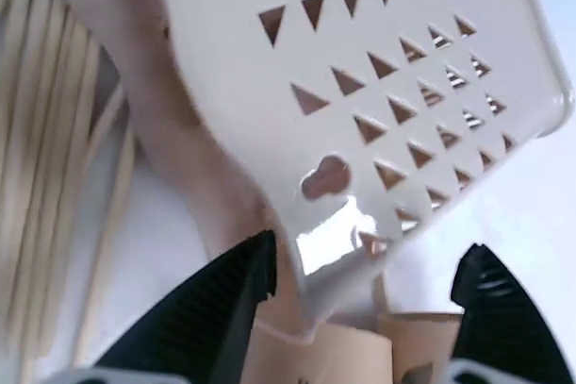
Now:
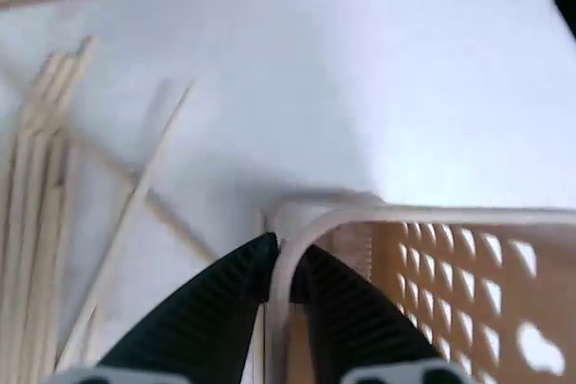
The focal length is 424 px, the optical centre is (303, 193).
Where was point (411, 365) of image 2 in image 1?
on the gripper
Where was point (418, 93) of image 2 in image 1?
out of view
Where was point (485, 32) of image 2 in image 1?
out of view
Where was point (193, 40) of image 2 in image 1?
out of view
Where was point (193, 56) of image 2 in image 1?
out of view
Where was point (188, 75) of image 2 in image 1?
out of view
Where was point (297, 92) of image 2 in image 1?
out of view
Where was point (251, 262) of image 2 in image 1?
on the gripper
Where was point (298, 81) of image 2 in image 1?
out of view
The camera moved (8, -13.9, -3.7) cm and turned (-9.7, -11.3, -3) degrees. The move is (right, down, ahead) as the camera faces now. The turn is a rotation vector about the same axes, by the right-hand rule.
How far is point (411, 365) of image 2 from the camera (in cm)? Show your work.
Match in image 1: it moves with the camera, so can't triangulate
Depth ≈ 8.2 cm
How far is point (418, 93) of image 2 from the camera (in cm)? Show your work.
Match in image 1: out of view, so can't triangulate
Depth ≈ 26.6 cm
